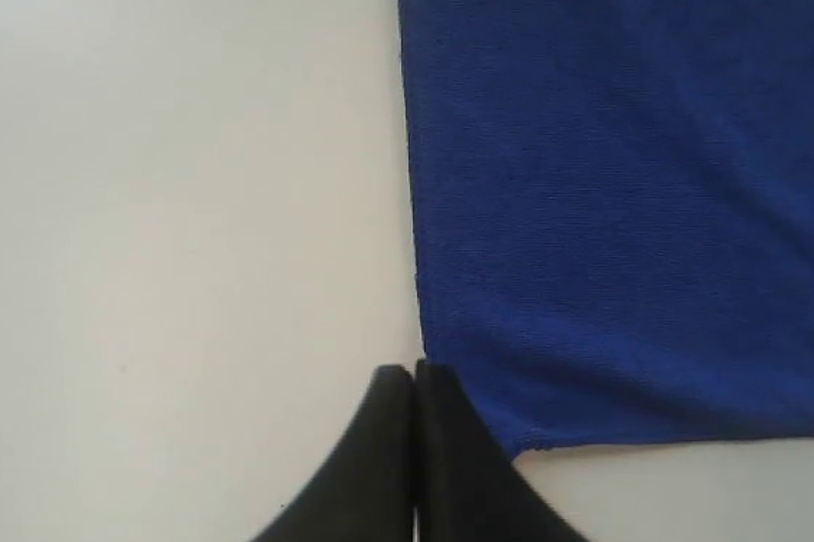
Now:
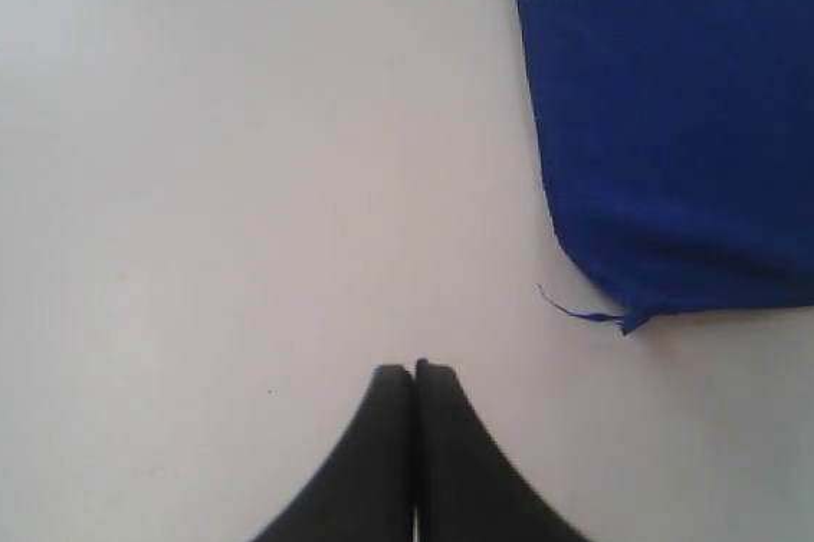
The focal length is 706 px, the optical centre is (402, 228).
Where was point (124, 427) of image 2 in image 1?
[123, 538]
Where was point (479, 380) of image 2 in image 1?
hidden
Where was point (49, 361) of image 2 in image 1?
[44, 461]
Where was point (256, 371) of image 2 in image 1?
[267, 479]
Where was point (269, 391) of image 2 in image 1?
[281, 502]
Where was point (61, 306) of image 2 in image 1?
[57, 400]
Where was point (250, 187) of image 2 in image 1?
[267, 271]
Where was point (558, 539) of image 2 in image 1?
on the gripper
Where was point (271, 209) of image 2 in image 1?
[288, 296]
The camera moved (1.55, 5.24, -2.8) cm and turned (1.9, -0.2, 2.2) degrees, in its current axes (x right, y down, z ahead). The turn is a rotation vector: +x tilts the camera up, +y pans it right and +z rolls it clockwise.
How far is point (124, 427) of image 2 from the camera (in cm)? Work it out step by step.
Same point in image 1: (123, 538)
Lens distortion: small
Corrected for the turn = (123, 538) rotated by (-1.9, 0.2, -2.2) degrees = (134, 577)
Parallax in y = 577 - 427 = 150 px
Pixels from centre = 577 - 228 = 349 px
Depth = (focal length × move down - pixels from centre × move ahead) / parallax = (706 × 5.24 - 349 × (-2.8)) / 150 = (3699.44 - (-977.2)) / 150 = 4676.64 / 150 = 31.2 cm
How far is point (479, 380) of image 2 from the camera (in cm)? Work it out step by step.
Same point in image 1: hidden, so can't triangulate
Estimated depth ≈ 32.7 cm
